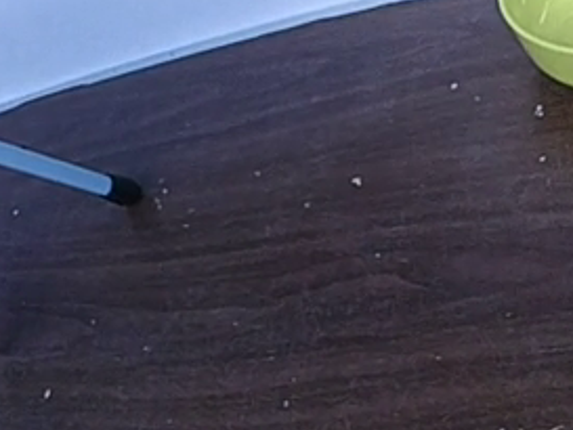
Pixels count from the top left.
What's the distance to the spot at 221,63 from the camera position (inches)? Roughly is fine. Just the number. 21
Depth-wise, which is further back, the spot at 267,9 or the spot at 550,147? spot at 267,9
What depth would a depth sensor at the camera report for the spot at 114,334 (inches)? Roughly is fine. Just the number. 16
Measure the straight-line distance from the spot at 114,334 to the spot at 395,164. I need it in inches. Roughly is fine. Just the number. 8
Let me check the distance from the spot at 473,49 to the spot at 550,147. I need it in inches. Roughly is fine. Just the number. 4
